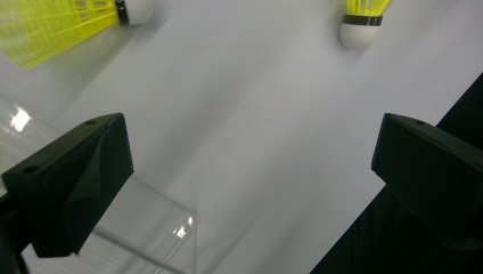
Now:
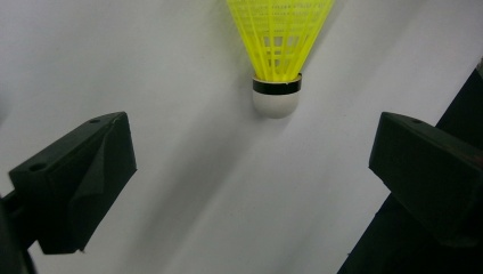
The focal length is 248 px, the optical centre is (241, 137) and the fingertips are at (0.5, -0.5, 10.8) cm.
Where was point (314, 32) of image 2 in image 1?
out of view
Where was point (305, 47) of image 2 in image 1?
out of view
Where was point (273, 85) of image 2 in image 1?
[363, 17]
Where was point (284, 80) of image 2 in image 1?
[372, 14]
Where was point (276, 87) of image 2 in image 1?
[364, 19]
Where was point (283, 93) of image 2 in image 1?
[369, 24]
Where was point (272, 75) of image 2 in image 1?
[364, 10]
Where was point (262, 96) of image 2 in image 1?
[350, 26]
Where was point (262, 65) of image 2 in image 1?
[355, 2]
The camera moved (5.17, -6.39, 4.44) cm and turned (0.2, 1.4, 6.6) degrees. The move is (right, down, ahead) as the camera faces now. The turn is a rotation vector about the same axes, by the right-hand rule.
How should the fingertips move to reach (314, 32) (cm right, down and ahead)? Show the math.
Same point in image 1: out of view, so can't triangulate
Depth ≈ 11.6 cm
Right of the camera = (x − centre x) × depth ÷ focal length = (314 − 241) × 11.6 ÷ 248 = 3.4 cm
Down from the camera = (y − centre y) × depth ÷ focal length = (32 − 137) × 11.6 ÷ 248 = -4.9 cm
From the fingertips = (right, down, depth) − fingertips = (3.4, -4.9, 11.6) − (0.5, -0.5, 10.8) = (2.9, -4.4, 0.8) cm
Would the fingertips close on that exact spot? no
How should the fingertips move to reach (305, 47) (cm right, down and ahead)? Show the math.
Same point in image 1: out of view, so can't triangulate
Depth ≈ 12.0 cm
Right of the camera = (x − centre x) × depth ÷ focal length = (305 − 241) × 12.0 ÷ 248 = 3.1 cm
Down from the camera = (y − centre y) × depth ÷ focal length = (47 − 137) × 12.0 ÷ 248 = -4.4 cm
From the fingertips = (right, down, depth) − fingertips = (3.1, -4.4, 12.0) − (0.5, -0.5, 10.8) = (2.6, -3.9, 1.2) cm
Would the fingertips close on that exact spot? no
